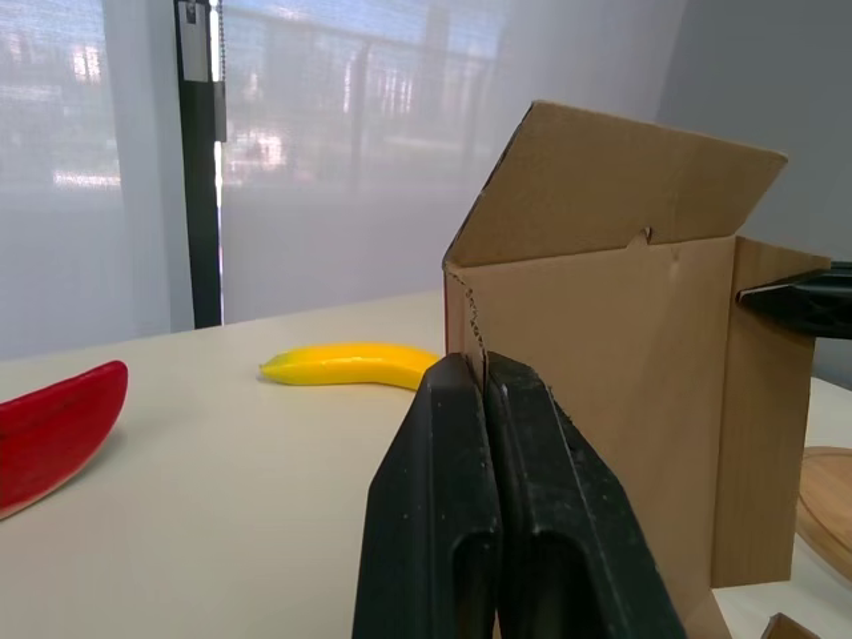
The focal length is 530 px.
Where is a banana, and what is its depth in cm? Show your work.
Position in the image: (353, 362)
Edges: (347, 382), (349, 342)
Size in the image = sqrt((349 - 347)^2 + (382 - 342)^2) = 40 px
Actual size ≈ 3.6 cm
Depth = focal length * actual size / size in the image = 530 * 3.6 / 40 = 47.7 cm
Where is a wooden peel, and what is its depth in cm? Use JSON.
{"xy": [823, 511], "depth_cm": 38.2}
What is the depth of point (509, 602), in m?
0.063
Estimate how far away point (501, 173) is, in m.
0.099
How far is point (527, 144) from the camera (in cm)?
9.7
